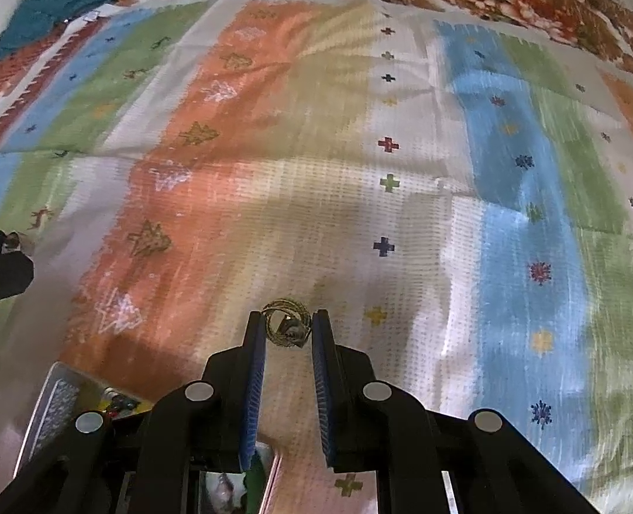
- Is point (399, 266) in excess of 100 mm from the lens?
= yep
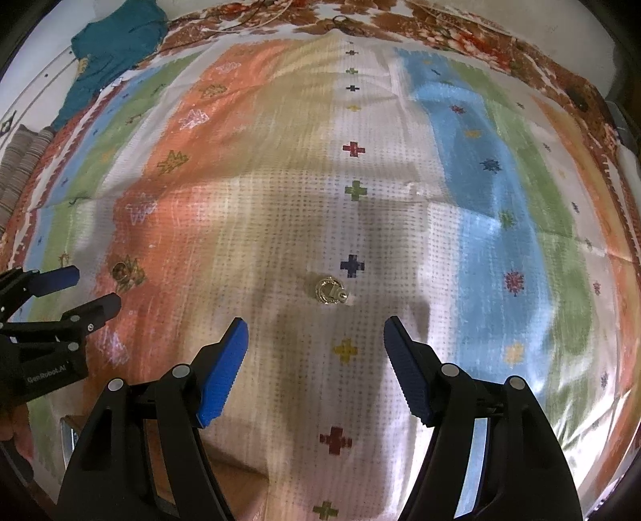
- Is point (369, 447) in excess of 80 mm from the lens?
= yep
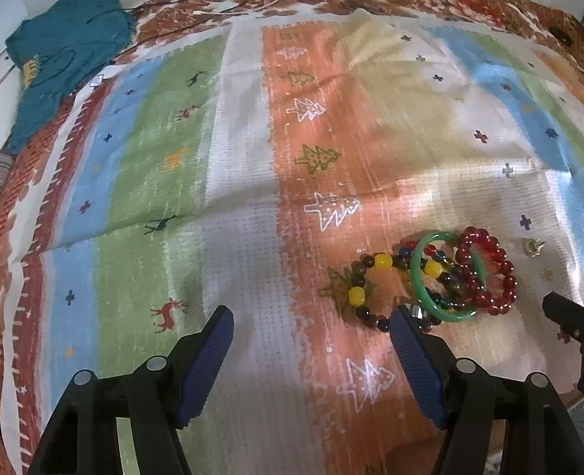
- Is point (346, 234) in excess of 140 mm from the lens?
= yep
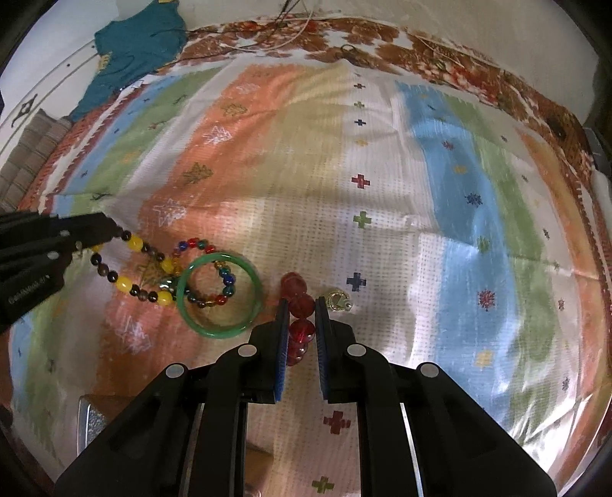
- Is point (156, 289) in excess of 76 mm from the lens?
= yep
